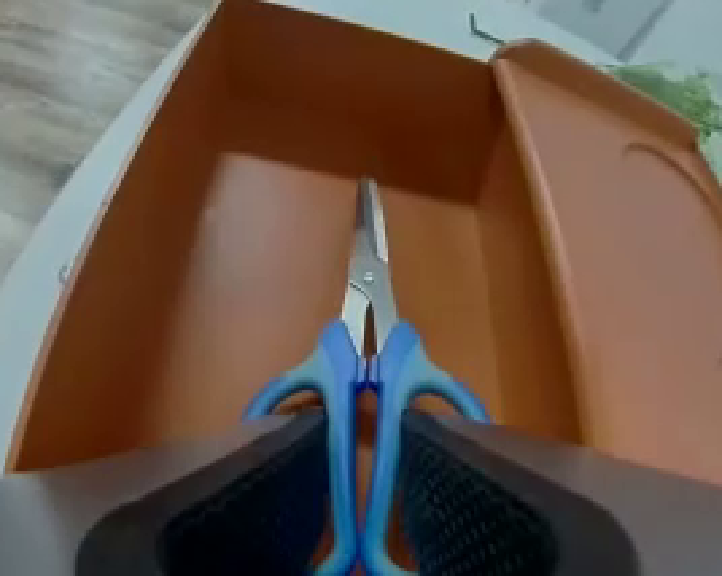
Prompt: Point to the open orange container, then give the depth in centimetres. It may not be in the frame, in which case answer "none".
Response: (171, 251), 14.1 centimetres

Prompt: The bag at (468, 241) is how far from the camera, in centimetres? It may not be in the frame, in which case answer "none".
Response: none

